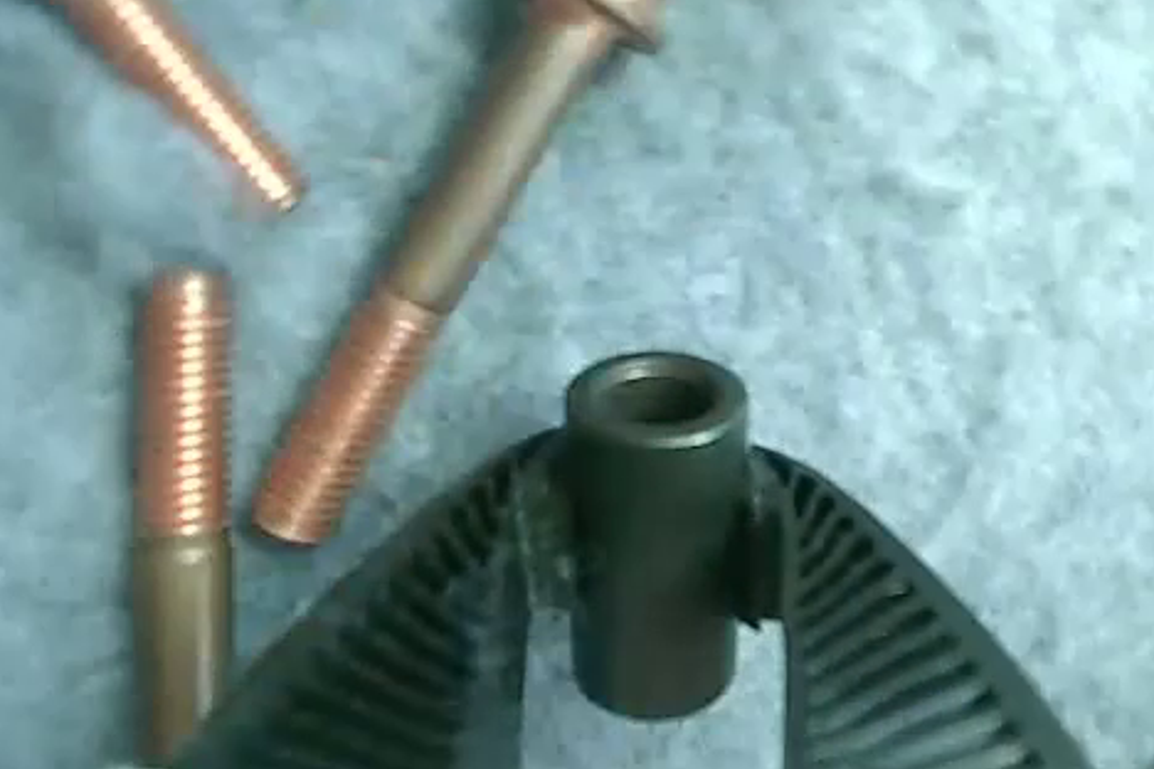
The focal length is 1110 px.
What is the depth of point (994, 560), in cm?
14.7
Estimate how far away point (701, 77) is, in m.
0.135
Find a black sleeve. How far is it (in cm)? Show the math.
Location: (657, 570)
Edge pixels: (654, 353), (654, 718)
Apparent size = 718 - 353 = 365 px
True size ≈ 3.8 cm
Distance from the camera = focal length · true size / apparent size = 1110 · 3.8 / 365 = 11.6 cm
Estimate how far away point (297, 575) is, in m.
0.126
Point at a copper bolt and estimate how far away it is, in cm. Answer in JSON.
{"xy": [477, 198], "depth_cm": 12.0}
